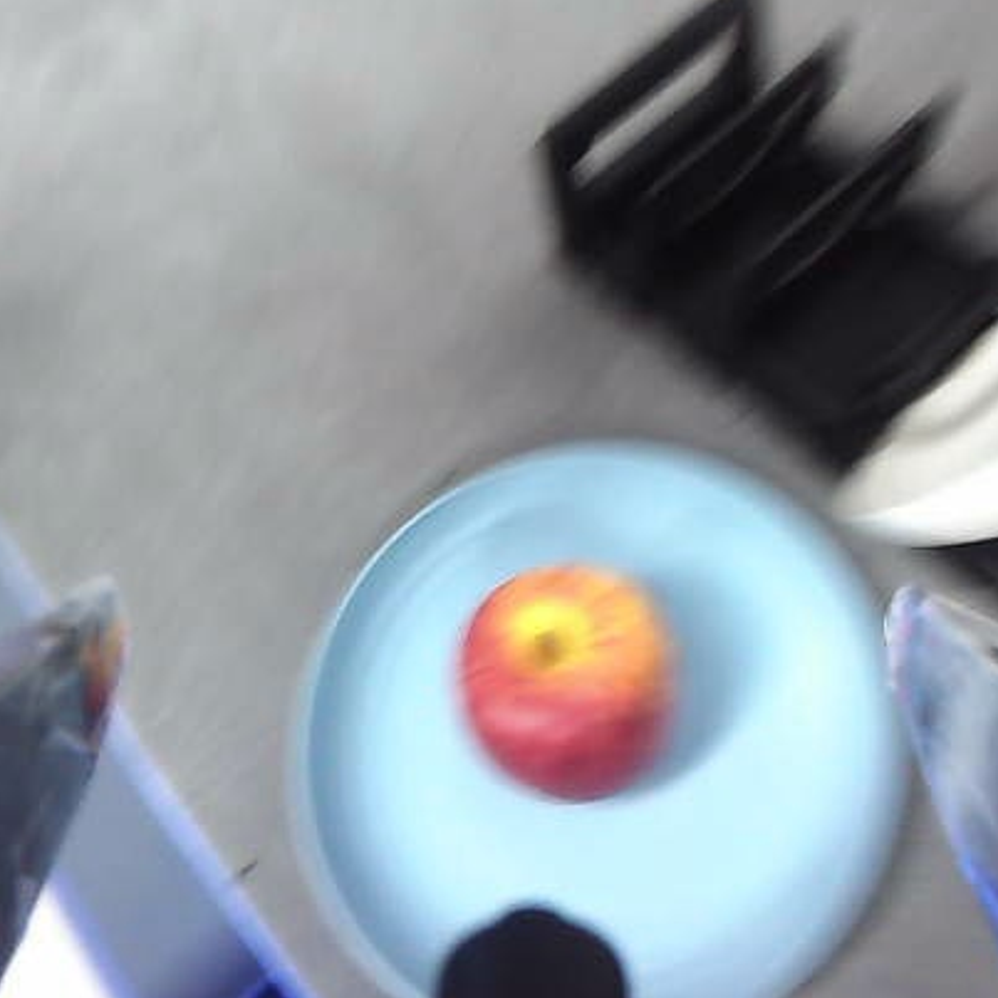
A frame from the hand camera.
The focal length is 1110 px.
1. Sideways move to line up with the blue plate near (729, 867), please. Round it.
3 in to the right
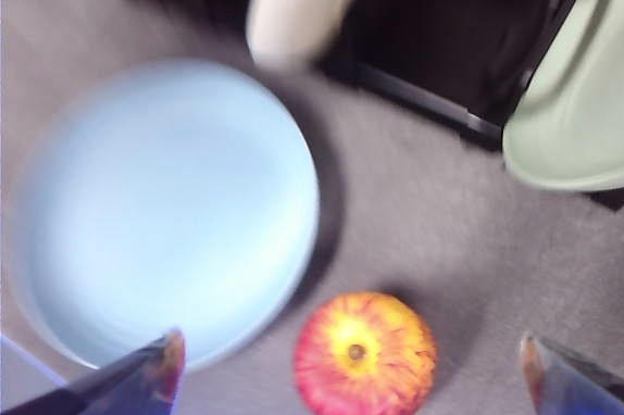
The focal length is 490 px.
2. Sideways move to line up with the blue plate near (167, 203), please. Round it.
5 in to the left
